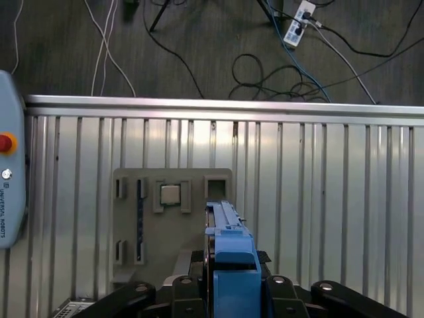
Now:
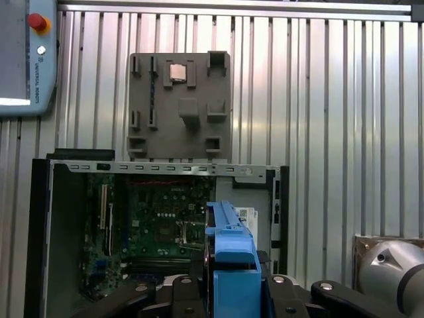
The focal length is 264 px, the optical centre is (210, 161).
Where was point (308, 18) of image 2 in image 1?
[324, 123]
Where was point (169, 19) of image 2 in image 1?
[159, 125]
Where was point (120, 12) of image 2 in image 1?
[101, 117]
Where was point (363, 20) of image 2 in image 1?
[388, 125]
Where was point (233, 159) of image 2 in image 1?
hidden
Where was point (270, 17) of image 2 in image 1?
[280, 122]
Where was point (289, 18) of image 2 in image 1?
[301, 123]
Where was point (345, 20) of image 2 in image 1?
[367, 124]
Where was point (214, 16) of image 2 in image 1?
[213, 121]
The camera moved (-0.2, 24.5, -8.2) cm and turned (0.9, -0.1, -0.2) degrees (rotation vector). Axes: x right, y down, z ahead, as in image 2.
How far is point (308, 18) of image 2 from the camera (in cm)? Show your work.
In image 1: (324, 123)
Lens distortion: small
With the camera's turn undone = (324, 123) rotated by (-0.9, 0.1, 0.2) degrees = (324, 128)
Disparity in y = 128 - 18 = 110 px
Pixels from centre = 128 - 161 = -33 px
Depth = (focal length · move down - pixels from centre · move ahead) / disparity = (264 · 24.5 - (-33) · (-8.2)) / 110 = (6468 - 270.6) / 110 = 6197.4 / 110 = 56.3 cm
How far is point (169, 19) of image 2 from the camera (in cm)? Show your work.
In image 1: (159, 125)
Lens distortion: small
With the camera's turn undone = (159, 125) rotated by (-0.9, 0.1, 0.2) degrees = (160, 129)
Disparity in y = 129 - 19 = 110 px
Pixels from centre = 129 - 161 = -32 px
Depth = (focal length · move down - pixels from centre · move ahead) / disparity = (264 · 24.5 - (-32) · (-8.2)) / 110 = (6468 - 262.4) / 110 = 6205.6 / 110 = 56.4 cm
